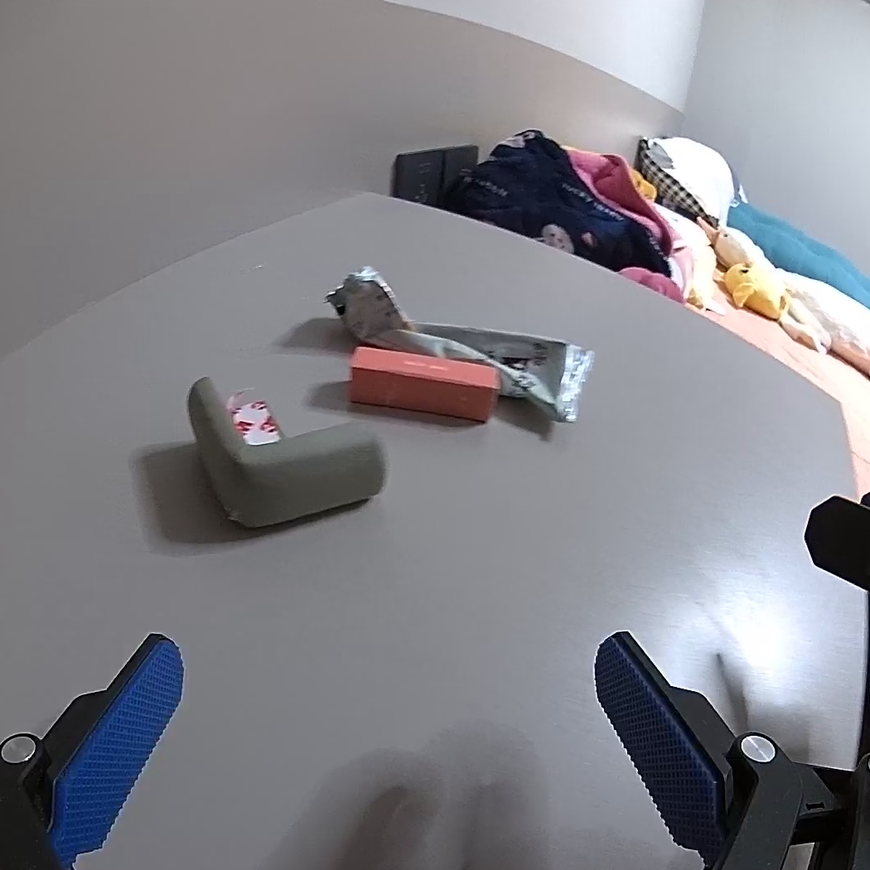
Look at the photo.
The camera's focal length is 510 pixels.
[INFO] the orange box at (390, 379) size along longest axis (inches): 2.6
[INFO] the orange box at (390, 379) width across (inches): 1.0
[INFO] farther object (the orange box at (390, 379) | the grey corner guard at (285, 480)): orange box
